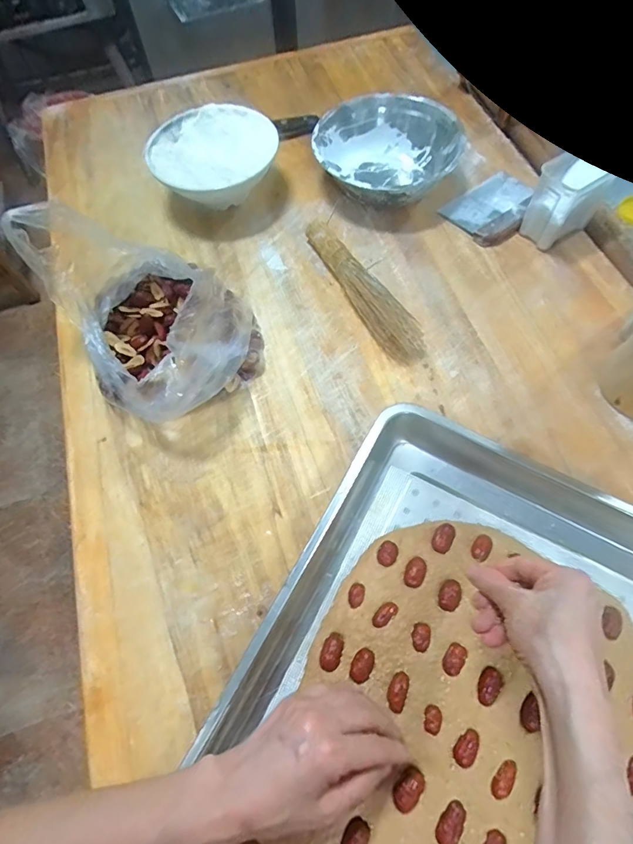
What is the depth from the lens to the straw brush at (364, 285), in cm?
62.0
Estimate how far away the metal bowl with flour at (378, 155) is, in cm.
71.0
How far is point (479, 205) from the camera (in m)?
0.69
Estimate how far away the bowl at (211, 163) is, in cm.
70.5
